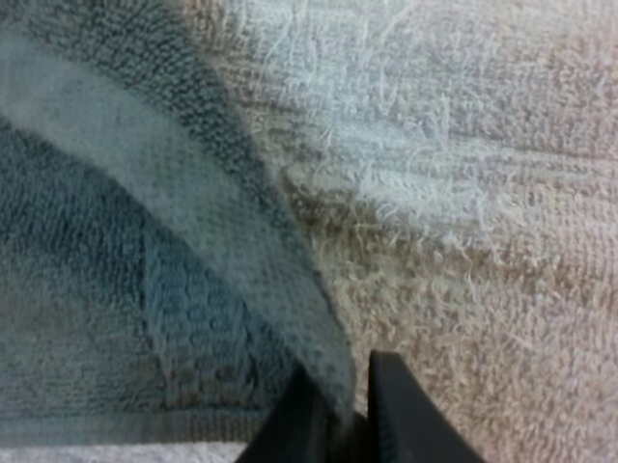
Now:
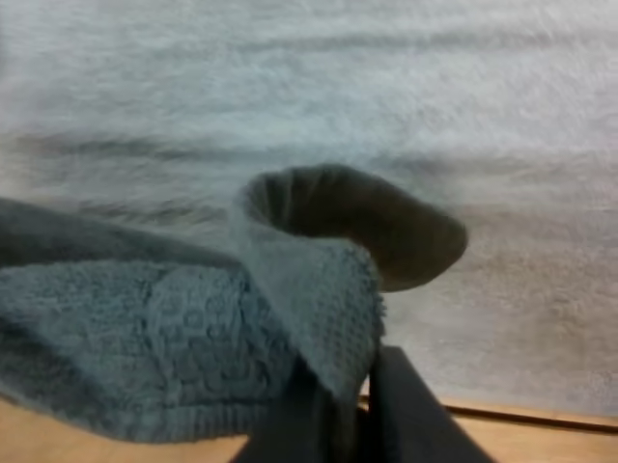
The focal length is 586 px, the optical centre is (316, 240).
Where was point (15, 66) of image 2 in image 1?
out of view
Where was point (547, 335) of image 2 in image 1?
out of view
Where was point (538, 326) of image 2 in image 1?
out of view
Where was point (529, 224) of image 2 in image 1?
out of view
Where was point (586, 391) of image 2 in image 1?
out of view
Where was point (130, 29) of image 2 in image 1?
out of view
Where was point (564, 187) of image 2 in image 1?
out of view
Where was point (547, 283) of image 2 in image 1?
out of view
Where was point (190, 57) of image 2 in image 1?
out of view
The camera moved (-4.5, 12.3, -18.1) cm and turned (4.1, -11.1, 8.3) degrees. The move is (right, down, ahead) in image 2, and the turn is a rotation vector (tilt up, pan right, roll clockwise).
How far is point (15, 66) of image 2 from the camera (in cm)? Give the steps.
Match in image 1: out of view, so can't triangulate
Depth ≈ 42.1 cm
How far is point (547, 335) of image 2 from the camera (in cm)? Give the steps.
Match in image 1: out of view, so can't triangulate
Depth ≈ 32.6 cm
